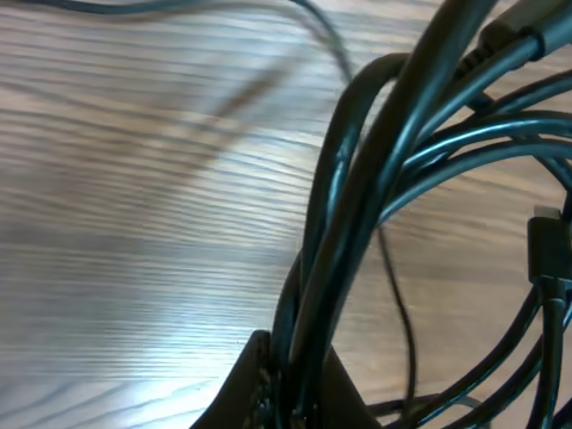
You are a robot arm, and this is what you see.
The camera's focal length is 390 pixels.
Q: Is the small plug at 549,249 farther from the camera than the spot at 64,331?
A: no
